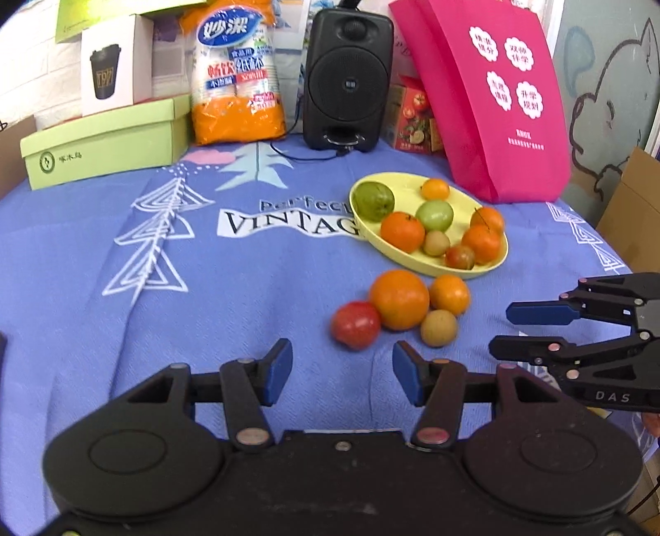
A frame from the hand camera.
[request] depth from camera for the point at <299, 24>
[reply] Maybe 0.399 m.
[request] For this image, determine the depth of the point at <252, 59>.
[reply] Roughly 0.369 m from the viewpoint.
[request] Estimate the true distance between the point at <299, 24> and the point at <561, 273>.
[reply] Estimated: 0.556 m.
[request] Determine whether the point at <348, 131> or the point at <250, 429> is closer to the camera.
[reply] The closer one is the point at <250, 429>.
